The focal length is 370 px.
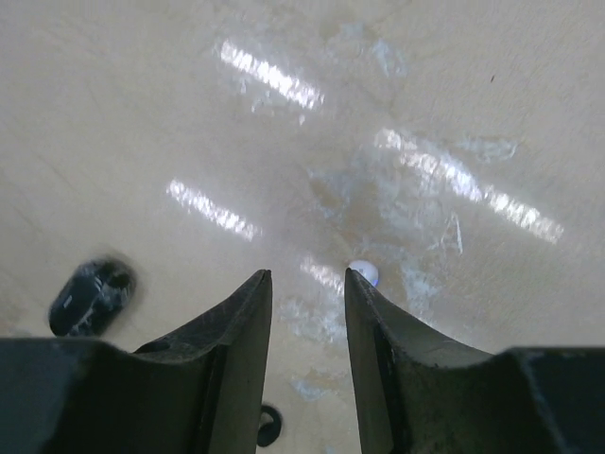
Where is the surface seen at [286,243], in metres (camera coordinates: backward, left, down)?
(-0.233, 0.014, 0.007)

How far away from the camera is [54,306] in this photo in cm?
24.1

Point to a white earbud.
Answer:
(365, 273)

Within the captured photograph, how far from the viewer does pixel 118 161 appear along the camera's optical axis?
0.242 m

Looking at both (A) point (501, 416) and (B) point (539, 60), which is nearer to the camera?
(A) point (501, 416)

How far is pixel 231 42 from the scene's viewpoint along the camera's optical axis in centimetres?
21.8

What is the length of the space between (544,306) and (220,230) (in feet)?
0.655

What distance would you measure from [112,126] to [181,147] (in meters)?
0.050

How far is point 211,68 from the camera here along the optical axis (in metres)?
0.222

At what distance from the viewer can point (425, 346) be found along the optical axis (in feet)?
0.239

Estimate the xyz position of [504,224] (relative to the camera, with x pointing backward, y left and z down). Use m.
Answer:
(-0.210, -0.110, -0.005)

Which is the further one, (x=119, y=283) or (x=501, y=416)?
(x=119, y=283)

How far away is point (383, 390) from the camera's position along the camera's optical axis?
7.0 centimetres

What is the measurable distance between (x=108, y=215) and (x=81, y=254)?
3.7 centimetres

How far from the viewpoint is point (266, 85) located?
8.61 inches

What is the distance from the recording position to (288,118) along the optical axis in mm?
220

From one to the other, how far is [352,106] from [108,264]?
0.605ft

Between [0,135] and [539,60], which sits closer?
[539,60]
